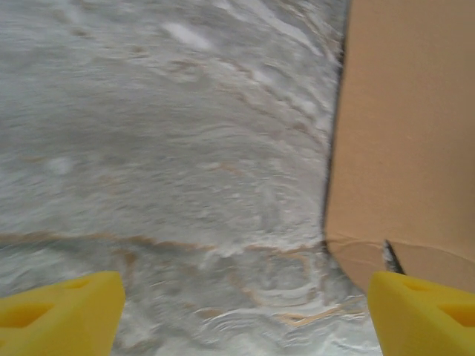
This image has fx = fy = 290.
Q1. Which way is the cardboard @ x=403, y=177 from the gripper, left or right? Format: JSON
A1. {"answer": "right"}

Q2. Forward distance along the gripper's pointing direction, fingertips to the cardboard, in inches? Format: JSON
A2. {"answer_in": 5}

